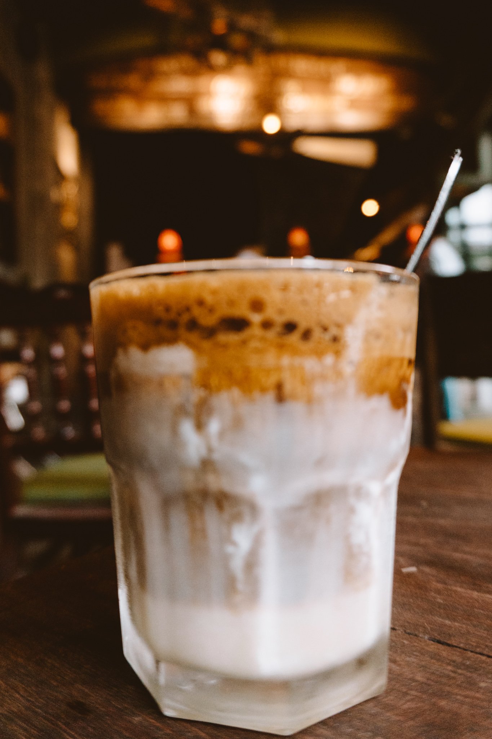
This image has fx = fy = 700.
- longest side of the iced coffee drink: 0.126 m
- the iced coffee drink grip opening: 0.077 m
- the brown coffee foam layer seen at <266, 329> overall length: 0.085 m
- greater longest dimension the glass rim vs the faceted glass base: The glass rim
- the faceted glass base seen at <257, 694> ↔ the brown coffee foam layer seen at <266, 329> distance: 0.096 m
